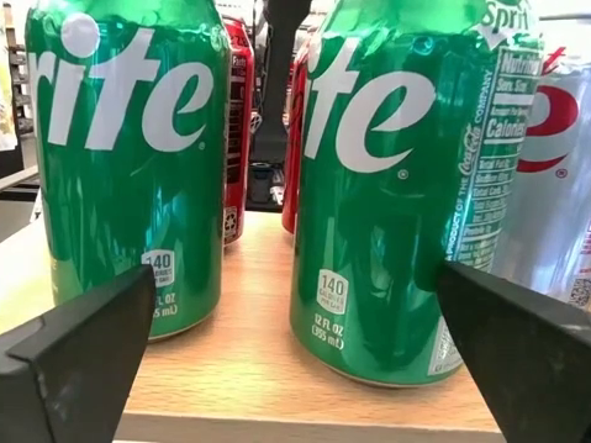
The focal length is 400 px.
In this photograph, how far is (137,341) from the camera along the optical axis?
0.092 metres

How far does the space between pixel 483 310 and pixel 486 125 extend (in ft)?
0.165

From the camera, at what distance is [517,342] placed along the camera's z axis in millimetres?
83

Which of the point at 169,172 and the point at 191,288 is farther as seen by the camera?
the point at 191,288

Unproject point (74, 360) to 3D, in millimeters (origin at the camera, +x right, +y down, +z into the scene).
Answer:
(-38, 24, 65)

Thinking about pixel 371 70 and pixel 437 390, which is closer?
pixel 371 70

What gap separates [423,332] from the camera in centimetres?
13.5

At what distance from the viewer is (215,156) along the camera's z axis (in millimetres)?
140

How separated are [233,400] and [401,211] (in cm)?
8.3

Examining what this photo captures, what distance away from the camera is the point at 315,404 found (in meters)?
0.136

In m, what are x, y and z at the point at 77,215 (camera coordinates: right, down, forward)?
(-0.072, -0.002, 0.124)

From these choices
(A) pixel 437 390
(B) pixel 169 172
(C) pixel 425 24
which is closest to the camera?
(C) pixel 425 24

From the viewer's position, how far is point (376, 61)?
10.6 cm

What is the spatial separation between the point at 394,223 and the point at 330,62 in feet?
0.165

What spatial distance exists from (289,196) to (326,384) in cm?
13.0

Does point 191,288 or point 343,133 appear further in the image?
point 191,288

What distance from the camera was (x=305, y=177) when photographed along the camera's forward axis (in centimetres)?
13.3

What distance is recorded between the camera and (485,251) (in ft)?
0.435

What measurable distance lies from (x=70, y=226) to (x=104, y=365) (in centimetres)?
6.8

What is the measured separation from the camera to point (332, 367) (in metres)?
0.147

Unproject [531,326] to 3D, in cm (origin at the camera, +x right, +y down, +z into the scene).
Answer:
(4.4, 2.0, 8.0)

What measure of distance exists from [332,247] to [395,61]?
5.8 centimetres

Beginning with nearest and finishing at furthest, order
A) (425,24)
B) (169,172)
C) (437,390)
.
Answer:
(425,24)
(169,172)
(437,390)
